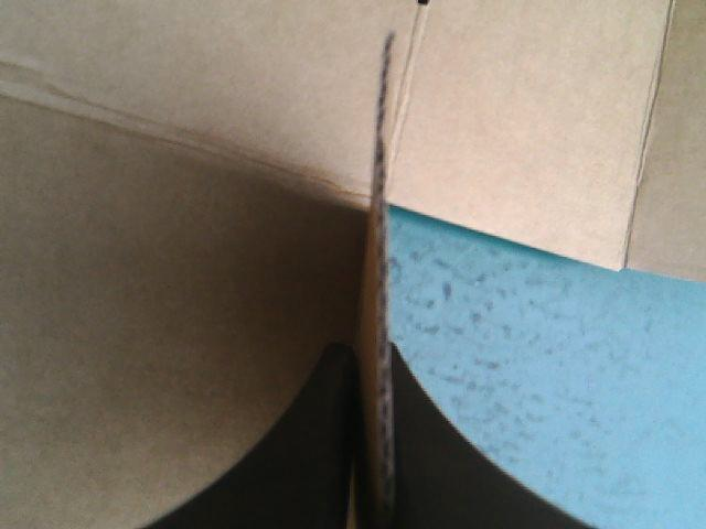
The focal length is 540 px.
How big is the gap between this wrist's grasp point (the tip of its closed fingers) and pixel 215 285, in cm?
5.7

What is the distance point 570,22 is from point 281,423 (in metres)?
0.192

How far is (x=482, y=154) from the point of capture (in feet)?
0.641

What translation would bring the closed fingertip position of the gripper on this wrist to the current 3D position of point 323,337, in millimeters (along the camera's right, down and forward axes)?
(-10, -1, 50)

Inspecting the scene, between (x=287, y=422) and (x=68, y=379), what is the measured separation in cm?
8.5

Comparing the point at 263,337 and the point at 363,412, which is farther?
the point at 263,337

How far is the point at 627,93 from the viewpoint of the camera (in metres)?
0.224

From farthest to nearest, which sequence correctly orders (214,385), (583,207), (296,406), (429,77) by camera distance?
(583,207) → (429,77) → (214,385) → (296,406)

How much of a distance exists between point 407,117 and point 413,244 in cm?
4.3

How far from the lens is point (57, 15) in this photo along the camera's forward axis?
137mm

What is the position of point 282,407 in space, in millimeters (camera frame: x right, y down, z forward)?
(-21, 52, 168)

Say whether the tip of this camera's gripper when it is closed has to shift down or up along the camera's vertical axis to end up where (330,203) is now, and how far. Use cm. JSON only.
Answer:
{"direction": "up", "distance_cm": 4.3}

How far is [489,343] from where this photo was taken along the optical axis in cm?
20.1

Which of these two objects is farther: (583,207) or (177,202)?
(583,207)

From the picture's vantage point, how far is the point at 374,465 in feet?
0.289

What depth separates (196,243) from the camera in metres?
0.155

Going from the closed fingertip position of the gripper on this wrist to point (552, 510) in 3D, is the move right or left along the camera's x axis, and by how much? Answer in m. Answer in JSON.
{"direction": "right", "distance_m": 0.021}

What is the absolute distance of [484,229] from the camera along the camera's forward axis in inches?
7.74

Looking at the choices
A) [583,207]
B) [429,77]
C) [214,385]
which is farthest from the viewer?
[583,207]

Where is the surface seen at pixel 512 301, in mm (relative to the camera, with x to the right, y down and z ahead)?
(60, 23, 204)

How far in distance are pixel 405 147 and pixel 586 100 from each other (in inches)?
3.29

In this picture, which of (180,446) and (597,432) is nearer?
(180,446)

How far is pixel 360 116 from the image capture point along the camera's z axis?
174 mm

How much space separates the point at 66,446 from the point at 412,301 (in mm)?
109

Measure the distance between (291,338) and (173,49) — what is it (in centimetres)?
9.0

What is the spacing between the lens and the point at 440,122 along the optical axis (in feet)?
0.615

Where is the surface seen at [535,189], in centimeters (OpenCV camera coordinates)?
(6.9, -1.9, 20.6)
